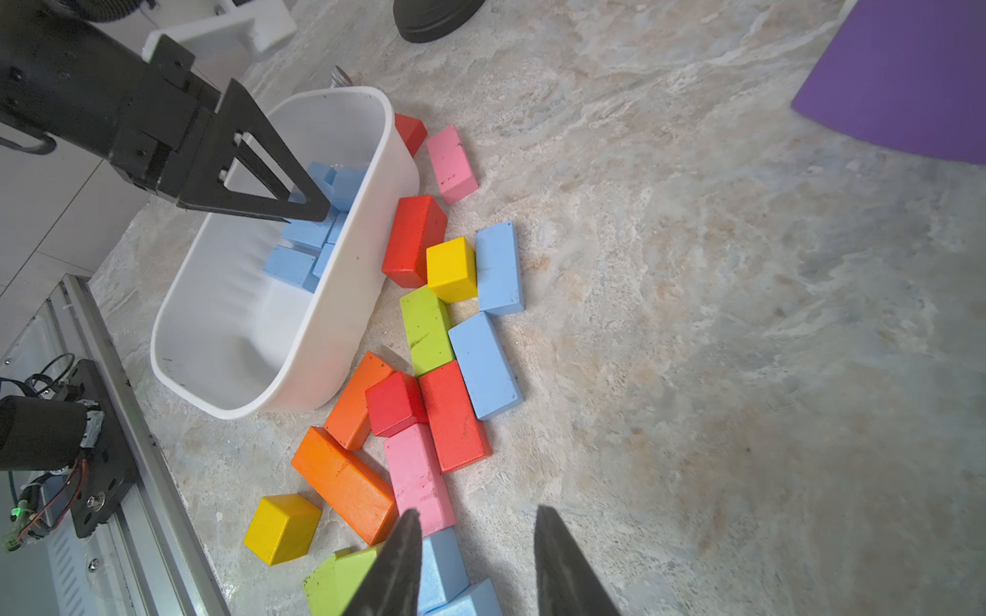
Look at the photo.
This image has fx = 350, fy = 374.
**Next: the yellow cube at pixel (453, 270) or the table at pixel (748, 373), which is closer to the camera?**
table

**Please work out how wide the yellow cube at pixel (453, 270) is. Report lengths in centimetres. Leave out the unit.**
3.4

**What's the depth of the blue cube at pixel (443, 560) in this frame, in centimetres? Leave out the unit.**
18.8

